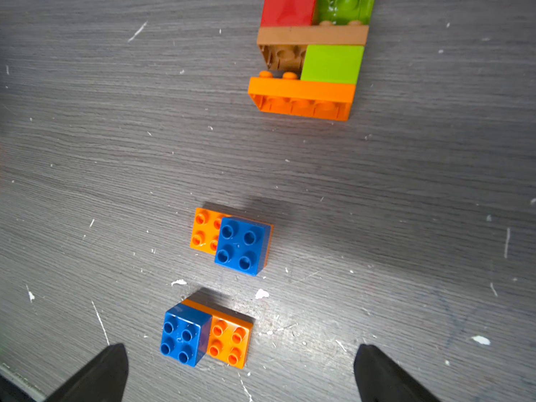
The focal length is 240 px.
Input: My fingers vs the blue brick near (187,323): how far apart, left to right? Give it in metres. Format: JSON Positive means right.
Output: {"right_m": -0.046}
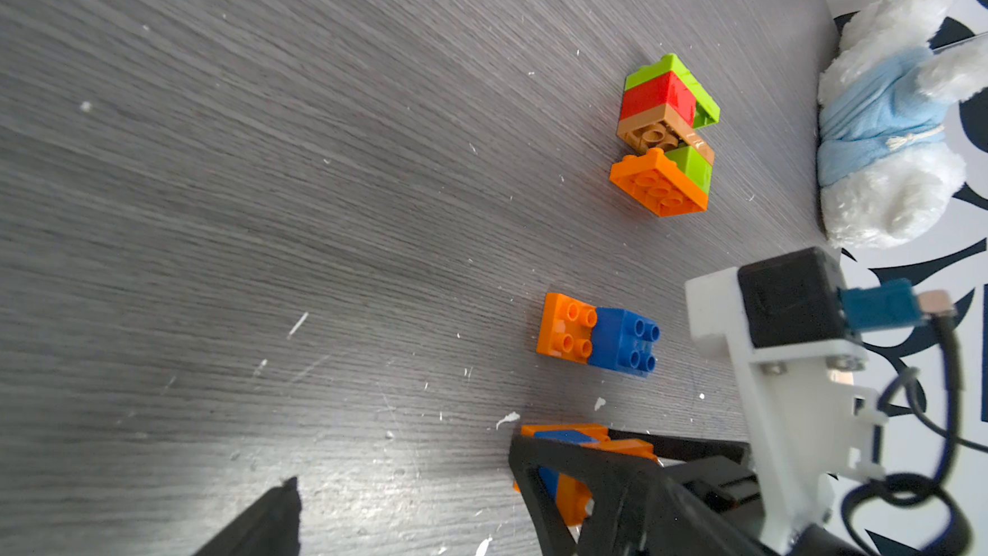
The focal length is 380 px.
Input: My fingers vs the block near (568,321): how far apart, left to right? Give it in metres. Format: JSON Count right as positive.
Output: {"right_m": 0.055}
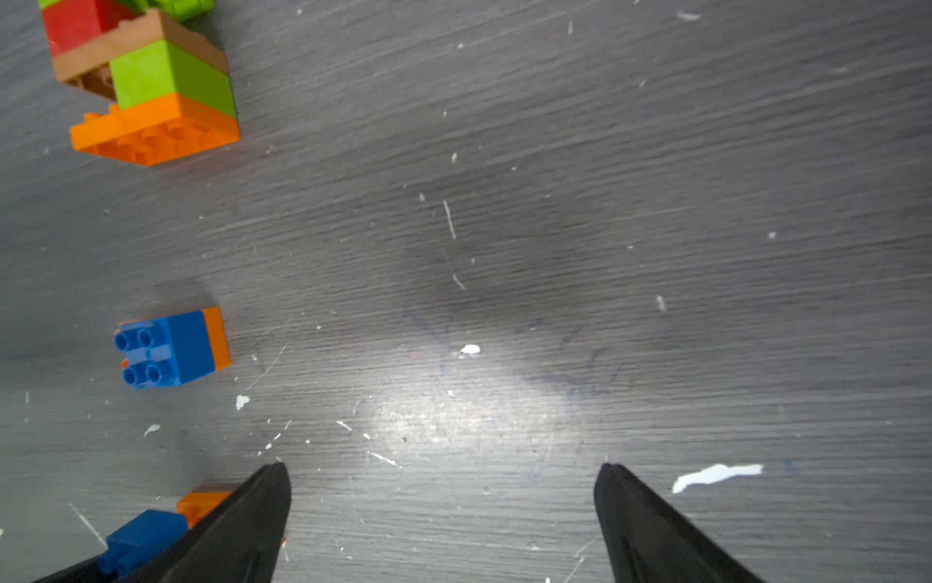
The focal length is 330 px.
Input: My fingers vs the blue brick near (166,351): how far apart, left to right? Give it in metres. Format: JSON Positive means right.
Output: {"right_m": -0.141}
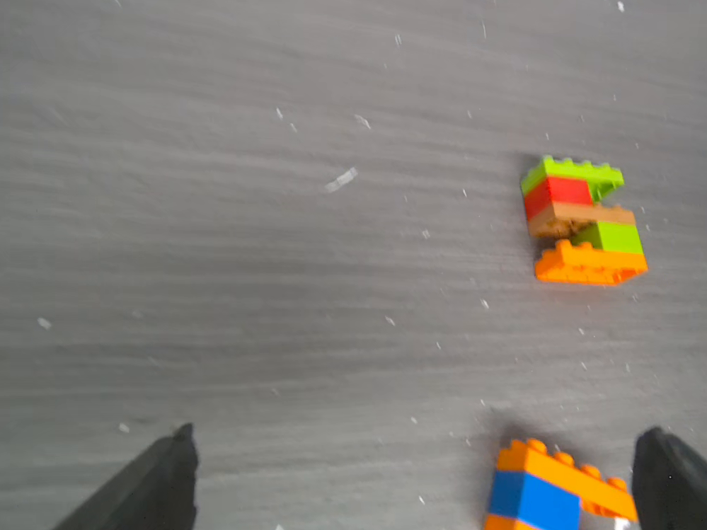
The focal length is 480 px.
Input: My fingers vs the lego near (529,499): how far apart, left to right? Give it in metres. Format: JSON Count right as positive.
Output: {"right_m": 0.057}
